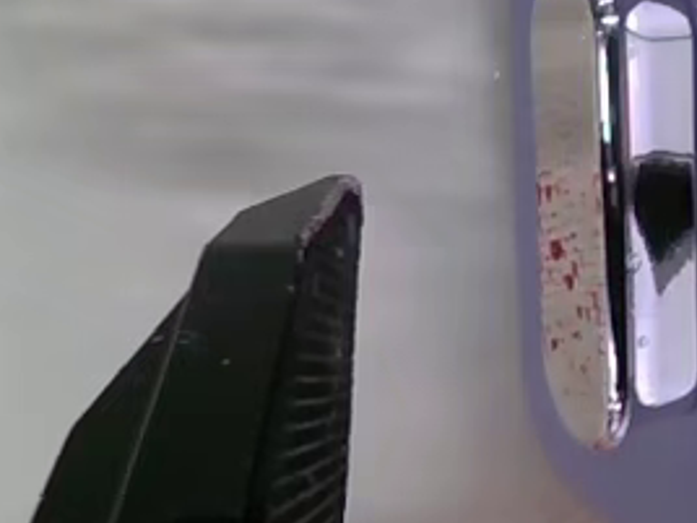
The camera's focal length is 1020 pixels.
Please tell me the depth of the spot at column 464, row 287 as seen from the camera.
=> Around 6.4 in
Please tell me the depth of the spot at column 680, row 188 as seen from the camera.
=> Around 3.8 in
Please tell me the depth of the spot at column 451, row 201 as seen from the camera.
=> Around 6.3 in
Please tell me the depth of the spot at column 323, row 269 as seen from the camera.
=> Around 3.6 in
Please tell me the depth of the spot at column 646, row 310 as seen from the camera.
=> Around 3.9 in
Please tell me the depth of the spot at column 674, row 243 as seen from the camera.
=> Around 3.9 in
